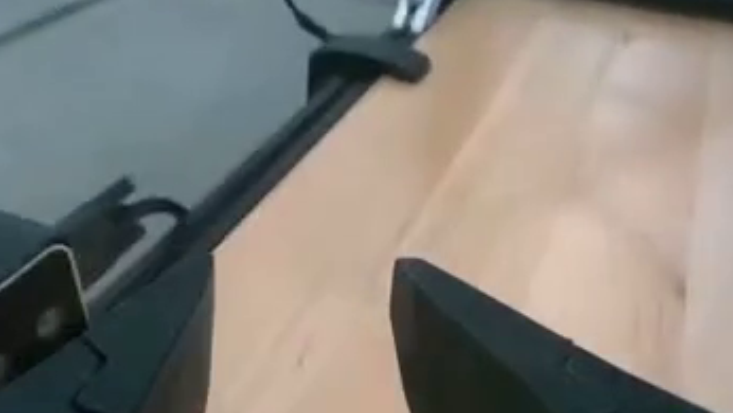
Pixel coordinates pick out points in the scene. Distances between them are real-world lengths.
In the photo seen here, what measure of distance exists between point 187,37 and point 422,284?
2.103 metres

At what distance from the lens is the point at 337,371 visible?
20.9 cm

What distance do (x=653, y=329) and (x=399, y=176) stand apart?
10.8 centimetres

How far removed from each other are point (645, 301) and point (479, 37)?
21.7cm

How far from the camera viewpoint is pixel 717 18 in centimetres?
46.1

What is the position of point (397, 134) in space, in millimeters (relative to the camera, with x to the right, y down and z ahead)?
(13, -33, 321)

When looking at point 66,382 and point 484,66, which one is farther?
point 484,66

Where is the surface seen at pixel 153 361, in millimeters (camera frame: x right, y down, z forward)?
(-21, 16, 68)

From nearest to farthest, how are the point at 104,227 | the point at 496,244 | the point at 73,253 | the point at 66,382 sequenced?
the point at 66,382 < the point at 73,253 < the point at 104,227 < the point at 496,244

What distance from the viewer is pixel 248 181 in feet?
0.921

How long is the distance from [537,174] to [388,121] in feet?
0.232

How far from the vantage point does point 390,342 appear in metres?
0.220

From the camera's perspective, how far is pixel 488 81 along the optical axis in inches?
14.62

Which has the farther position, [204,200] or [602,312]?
[204,200]

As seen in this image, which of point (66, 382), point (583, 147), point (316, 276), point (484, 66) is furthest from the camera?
point (484, 66)

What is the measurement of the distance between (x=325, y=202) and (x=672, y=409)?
21.3 cm

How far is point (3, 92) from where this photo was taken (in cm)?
169.9

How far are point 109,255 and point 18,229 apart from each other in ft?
0.123

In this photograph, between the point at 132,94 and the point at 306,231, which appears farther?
the point at 132,94

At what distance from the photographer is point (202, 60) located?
1932mm

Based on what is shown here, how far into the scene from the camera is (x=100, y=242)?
0.193m

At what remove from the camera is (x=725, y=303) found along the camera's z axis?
0.821ft

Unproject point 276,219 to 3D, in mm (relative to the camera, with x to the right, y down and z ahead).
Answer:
(-35, 5, 264)
